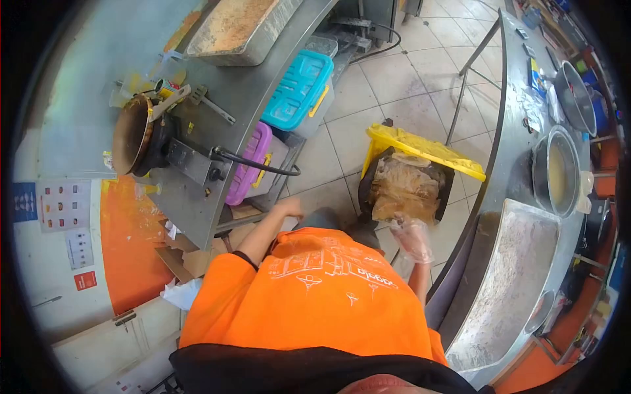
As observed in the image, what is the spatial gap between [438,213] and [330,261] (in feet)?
2.155

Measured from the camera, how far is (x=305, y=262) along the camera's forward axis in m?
0.257

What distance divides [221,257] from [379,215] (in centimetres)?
60.3

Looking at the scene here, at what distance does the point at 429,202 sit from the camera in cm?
74.8

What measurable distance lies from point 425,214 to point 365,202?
255 millimetres

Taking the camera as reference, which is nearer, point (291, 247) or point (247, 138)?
point (291, 247)

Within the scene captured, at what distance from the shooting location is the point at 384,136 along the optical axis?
491mm

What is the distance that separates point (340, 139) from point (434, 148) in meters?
0.784

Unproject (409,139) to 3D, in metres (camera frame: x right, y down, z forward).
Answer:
(0.299, -0.204, 0.635)

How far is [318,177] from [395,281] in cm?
108.3

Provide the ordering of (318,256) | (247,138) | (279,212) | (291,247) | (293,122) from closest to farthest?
(318,256) → (291,247) → (279,212) → (247,138) → (293,122)

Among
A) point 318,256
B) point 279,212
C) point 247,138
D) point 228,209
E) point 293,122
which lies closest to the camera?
point 318,256

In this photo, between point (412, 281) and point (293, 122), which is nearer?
point (412, 281)

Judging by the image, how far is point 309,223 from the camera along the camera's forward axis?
0.679 m

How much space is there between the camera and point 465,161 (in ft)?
1.466

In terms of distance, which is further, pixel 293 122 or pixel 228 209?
pixel 228 209

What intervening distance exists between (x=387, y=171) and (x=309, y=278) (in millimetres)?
704

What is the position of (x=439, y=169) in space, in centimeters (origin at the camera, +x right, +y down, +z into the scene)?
(50.0, -12.0, 75.9)

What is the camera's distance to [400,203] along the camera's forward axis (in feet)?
2.482

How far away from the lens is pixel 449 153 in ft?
1.836

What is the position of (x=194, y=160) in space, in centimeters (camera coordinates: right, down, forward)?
(-39.6, -11.5, 52.7)

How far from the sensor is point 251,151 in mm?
860

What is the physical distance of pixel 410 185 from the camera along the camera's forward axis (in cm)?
78.4
